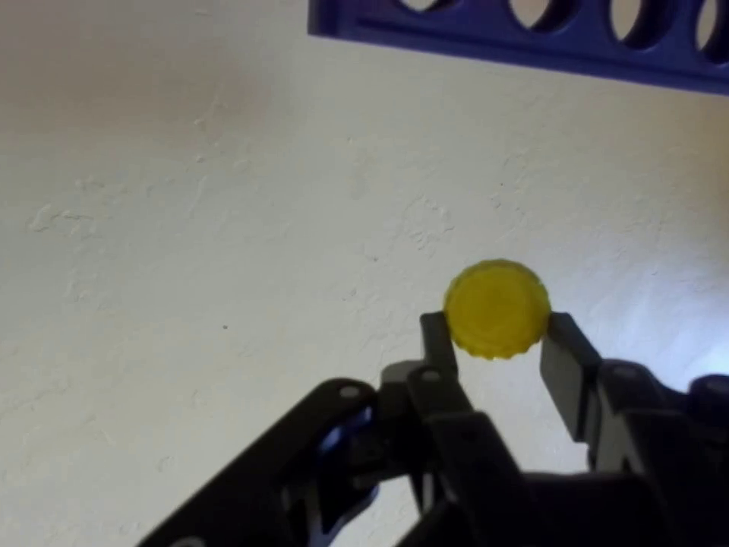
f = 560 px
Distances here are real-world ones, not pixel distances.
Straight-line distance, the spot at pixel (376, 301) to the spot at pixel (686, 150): 33.5 cm.
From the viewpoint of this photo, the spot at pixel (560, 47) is 15.5 cm away.
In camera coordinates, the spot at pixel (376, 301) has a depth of 36.7 cm.
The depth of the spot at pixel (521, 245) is 42.2 cm.
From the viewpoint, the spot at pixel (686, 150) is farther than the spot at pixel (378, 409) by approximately 37.0 cm.
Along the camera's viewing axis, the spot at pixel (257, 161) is 29.2 cm out.
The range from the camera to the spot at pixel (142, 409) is 31.0 cm.
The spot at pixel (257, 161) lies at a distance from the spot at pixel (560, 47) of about 17.6 cm.
